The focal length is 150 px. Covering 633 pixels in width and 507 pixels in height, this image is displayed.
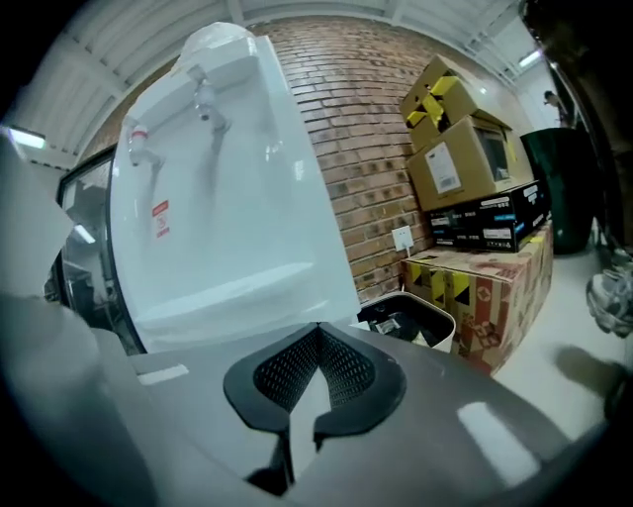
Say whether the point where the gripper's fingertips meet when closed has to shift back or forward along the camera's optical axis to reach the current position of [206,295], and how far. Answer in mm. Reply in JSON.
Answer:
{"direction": "forward", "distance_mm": 24}

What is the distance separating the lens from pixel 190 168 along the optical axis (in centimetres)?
13.8

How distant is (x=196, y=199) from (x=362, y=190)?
54.5 centimetres

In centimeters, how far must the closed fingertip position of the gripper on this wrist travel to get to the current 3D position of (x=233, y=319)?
6.7

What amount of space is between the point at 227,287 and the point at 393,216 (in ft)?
1.993

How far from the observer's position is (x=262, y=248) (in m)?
0.144

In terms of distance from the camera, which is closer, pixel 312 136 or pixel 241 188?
pixel 241 188

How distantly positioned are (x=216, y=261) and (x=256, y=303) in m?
0.074

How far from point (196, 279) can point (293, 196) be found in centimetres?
14.5

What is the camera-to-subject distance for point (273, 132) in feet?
0.413

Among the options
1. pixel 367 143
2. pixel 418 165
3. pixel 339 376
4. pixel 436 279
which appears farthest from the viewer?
pixel 367 143

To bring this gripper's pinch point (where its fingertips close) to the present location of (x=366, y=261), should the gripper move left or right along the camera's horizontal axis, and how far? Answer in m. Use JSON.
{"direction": "right", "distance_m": 0.196}

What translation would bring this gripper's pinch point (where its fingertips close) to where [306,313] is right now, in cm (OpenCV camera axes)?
(-0.4, 0.3, 1.8)

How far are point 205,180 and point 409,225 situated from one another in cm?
67.2

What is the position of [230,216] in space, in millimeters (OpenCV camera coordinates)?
(-92, -36, 143)

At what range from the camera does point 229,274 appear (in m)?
0.145

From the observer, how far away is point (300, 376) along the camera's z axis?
8.3cm

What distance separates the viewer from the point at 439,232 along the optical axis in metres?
0.518

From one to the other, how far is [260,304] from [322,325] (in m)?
0.054

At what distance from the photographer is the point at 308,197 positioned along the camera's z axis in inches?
4.92

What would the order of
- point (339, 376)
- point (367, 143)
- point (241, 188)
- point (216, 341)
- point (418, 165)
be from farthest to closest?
point (367, 143) > point (418, 165) > point (241, 188) > point (216, 341) > point (339, 376)

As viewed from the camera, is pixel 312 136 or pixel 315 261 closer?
pixel 315 261

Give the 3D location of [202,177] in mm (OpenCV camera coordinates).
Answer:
(-137, -85, 140)

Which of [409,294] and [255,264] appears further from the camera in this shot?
[409,294]

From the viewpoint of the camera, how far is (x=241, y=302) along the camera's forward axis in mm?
113

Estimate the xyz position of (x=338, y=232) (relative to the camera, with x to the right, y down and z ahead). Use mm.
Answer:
(18, -15, 127)

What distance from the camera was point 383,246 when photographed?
56.5cm
